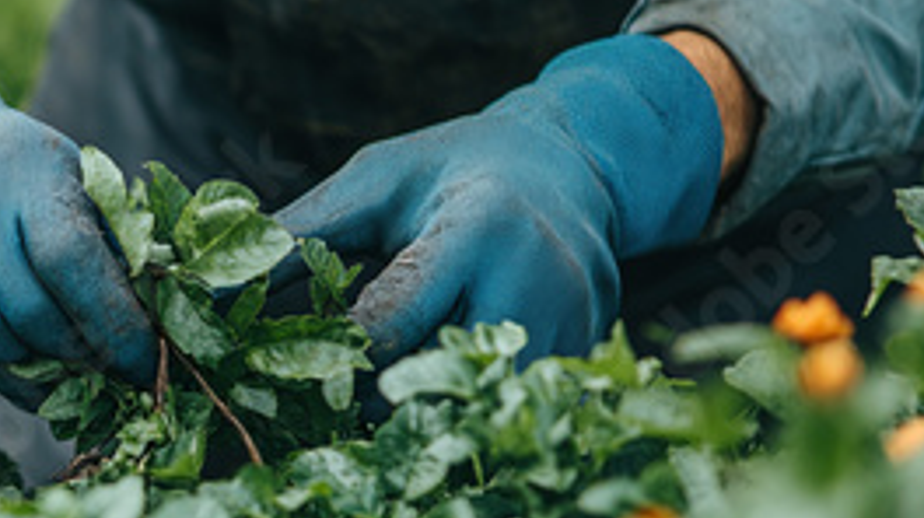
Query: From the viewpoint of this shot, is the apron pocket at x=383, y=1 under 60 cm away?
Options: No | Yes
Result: No
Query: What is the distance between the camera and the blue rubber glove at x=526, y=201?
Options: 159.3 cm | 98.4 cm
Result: 98.4 cm
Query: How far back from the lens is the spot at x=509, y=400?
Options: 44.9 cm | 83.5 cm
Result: 83.5 cm
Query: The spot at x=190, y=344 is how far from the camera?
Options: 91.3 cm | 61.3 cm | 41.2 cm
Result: 91.3 cm
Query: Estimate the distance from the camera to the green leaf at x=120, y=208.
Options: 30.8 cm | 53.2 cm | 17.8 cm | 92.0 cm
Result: 92.0 cm
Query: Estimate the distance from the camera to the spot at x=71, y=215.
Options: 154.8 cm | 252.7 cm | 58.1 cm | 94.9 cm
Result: 94.9 cm
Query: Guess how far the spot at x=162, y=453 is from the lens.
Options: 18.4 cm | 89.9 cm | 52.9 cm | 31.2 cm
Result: 89.9 cm
